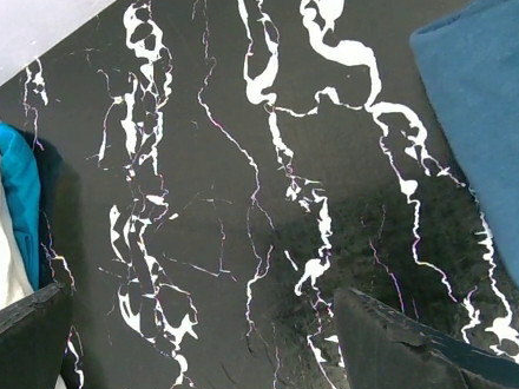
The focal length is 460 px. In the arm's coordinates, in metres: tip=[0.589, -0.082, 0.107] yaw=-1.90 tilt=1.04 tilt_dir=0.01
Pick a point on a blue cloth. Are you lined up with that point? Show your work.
Blue cloth: pixel (501, 63)
Where the gripper would land if lowered straight down: (294, 291)
Gap right in the picture ~ 0.088 m
Gap up in the picture ~ 0.082 m
Picture right, in the arm's axes = (cos(yaw), sin(yaw)) = (cos(-1.90), sin(-1.90)) = (-0.323, -0.946)
Picture up, in the arm's axes = (-sin(yaw), cos(yaw)) = (0.946, -0.323)
Move = gap right * picture right + gap up * picture up = 0.088 * (-0.323, -0.946) + 0.082 * (0.946, -0.323) = (0.049, -0.110) m
Target = tip + move = (0.589, -0.082) + (0.049, -0.110) = (0.638, -0.192) m
Length of the move = sqrt(0.049**2 + (-0.110)**2) = 0.120 m
Lined up (within 0.02 m)? 0.120 >= 0.02, so no
